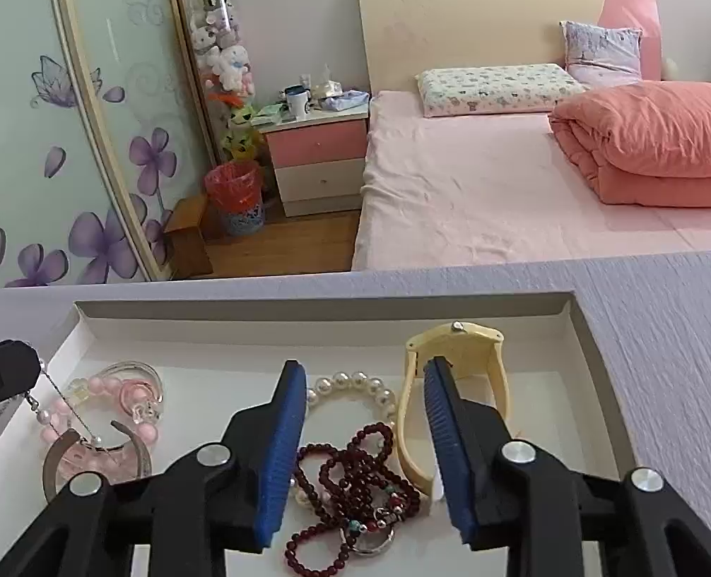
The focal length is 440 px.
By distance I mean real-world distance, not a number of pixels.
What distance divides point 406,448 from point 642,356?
14.8 cm

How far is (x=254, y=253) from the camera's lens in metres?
1.786

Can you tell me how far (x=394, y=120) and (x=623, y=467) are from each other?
1.576m

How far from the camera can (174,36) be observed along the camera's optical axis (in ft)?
5.586

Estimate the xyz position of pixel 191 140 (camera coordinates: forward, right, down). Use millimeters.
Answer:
(1946, -808, -717)

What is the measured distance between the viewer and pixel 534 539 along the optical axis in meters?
0.054

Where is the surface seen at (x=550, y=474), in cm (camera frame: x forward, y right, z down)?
(6.8, 3.5, 3.4)

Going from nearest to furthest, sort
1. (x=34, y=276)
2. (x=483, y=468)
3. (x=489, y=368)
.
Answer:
(x=483, y=468) < (x=489, y=368) < (x=34, y=276)

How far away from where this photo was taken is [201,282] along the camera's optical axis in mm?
330

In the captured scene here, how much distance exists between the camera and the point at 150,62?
5.052 ft

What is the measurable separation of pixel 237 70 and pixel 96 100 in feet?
2.402

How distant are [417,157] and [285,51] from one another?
1080 millimetres

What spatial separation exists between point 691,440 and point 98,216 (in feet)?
5.277

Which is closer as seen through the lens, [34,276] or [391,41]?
[34,276]

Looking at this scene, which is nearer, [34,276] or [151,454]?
[151,454]

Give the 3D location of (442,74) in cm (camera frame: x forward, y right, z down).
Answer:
(164.7, 36.5, -89.4)

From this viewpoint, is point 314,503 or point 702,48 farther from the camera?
point 702,48

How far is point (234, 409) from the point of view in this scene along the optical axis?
0.726 ft

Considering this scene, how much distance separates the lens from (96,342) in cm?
27.3

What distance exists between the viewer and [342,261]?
163.6 centimetres

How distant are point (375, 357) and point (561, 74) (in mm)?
1775

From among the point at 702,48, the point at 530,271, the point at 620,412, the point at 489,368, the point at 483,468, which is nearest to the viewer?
the point at 483,468

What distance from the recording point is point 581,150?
1.076 metres
